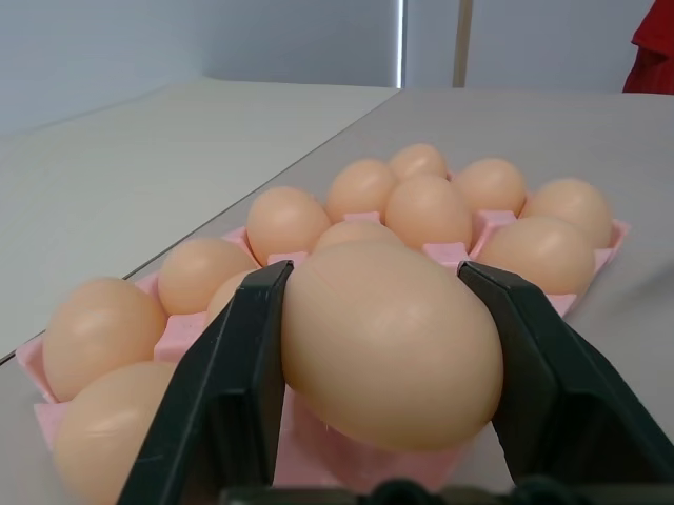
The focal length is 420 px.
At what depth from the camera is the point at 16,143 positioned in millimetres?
474

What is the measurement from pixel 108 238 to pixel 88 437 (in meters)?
0.194

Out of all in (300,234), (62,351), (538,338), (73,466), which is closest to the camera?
(538,338)

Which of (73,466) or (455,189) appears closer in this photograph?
(73,466)

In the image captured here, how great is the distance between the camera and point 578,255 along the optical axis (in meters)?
0.153

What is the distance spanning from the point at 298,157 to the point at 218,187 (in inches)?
3.33

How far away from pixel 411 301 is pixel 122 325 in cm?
10.4

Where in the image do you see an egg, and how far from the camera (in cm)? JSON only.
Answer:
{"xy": [390, 341], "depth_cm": 7.0}

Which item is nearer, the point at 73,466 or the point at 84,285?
the point at 73,466

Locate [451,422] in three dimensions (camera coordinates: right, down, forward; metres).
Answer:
(0.019, 0.028, 0.069)

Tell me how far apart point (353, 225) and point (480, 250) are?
59 mm

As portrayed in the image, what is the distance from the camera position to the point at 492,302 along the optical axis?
0.269ft

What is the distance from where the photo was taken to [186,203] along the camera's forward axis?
0.990 feet

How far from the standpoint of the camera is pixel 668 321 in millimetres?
177

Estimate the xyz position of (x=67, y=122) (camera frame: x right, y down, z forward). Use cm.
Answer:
(-35.7, -17.7, 54.4)

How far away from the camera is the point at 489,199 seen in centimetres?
20.5

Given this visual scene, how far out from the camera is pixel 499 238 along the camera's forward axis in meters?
0.163

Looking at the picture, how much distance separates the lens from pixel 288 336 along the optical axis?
8.0 cm
